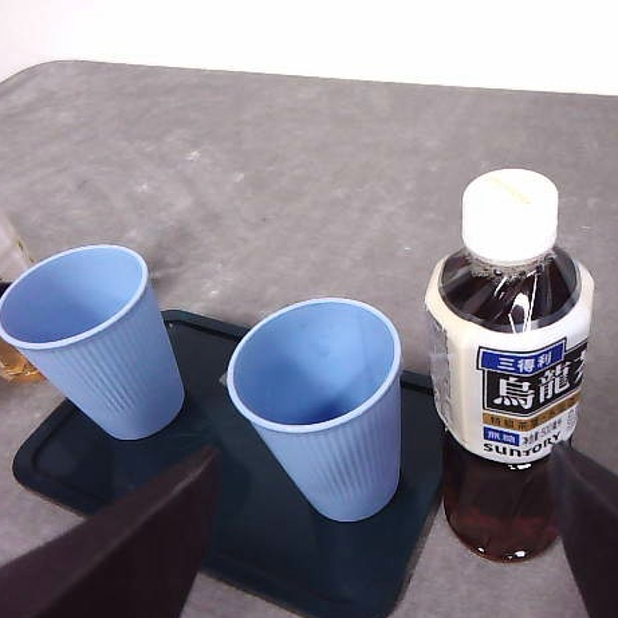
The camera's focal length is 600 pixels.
I'm trying to aim at the dark tea bottle at x=508, y=298 — tell me the sideways and up/down shift. Give it in m. Format: JSON Use signs: + is right and down.
Answer:
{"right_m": 0.041, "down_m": -0.006}
Report the depth value at the tray at x=341, y=575. Give it in m. Format: JSON
Answer:
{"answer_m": 0.317}
To get my fingers lined up with the blue cup at x=314, y=372, which way and how far do I move sideways in m? Format: JSON Use signs: + is right.
Answer:
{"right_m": -0.039}
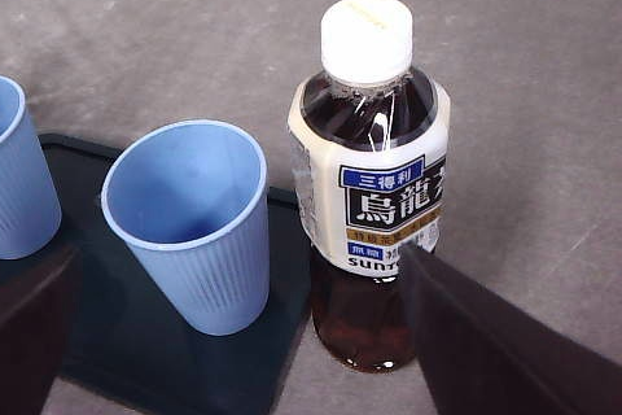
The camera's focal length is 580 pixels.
I'm trying to aim at the dark tea bottle at x=367, y=118 — tell me the sideways and up/down shift. Give it in m. Format: JSON Use signs: + is right and down.
Answer:
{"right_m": 0.044, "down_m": 0.000}
Report the depth value at the tray at x=134, y=352. Give it in m. Format: JSON
Answer:
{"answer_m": 0.339}
To get my fingers lined up with the tray at x=134, y=352, which way and how far do I move sideways in m? Format: JSON Positive means right.
Answer:
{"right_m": -0.061}
